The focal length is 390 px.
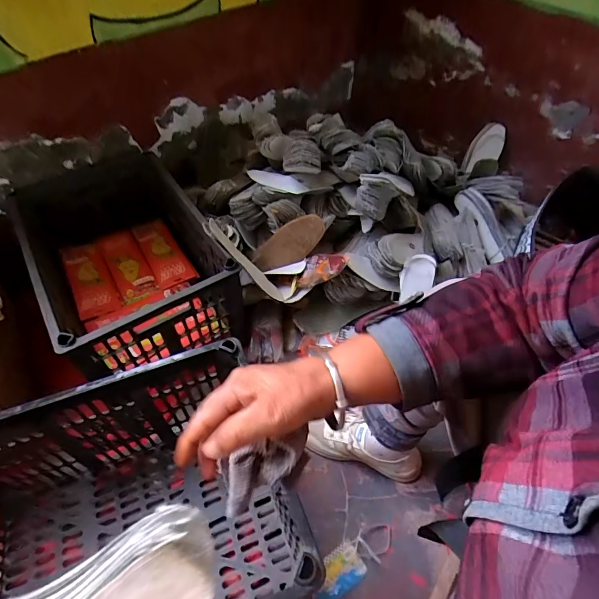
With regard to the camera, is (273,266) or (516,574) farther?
(273,266)

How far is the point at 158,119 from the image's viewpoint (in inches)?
41.23

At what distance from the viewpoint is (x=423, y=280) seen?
76.8cm

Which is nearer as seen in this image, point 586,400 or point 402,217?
point 586,400

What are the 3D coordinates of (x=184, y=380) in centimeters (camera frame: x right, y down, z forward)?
(-19.3, 13.5, 65.1)

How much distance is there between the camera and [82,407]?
1.970 feet

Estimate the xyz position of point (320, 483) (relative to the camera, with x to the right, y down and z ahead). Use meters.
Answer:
(0.039, 0.348, 0.746)

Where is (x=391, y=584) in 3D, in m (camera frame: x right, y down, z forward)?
(0.150, 0.466, 0.654)

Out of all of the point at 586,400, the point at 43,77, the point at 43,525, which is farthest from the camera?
the point at 43,77

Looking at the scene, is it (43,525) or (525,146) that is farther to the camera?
(525,146)

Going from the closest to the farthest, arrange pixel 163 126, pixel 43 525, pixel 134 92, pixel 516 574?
pixel 516 574 < pixel 43 525 < pixel 134 92 < pixel 163 126

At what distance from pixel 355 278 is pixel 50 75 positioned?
0.79m

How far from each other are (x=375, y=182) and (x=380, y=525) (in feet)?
2.07

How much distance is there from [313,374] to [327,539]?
1.775 feet

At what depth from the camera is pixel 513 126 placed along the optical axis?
111.3 centimetres

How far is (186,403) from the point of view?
704 millimetres

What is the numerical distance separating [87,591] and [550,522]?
0.856 feet

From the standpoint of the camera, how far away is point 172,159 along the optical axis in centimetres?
113.3

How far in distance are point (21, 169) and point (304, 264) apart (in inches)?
26.71

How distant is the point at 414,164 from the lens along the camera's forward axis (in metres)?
0.89

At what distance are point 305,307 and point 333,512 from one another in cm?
39.7

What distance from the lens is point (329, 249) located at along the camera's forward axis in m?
0.97

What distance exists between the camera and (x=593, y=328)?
0.885 feet
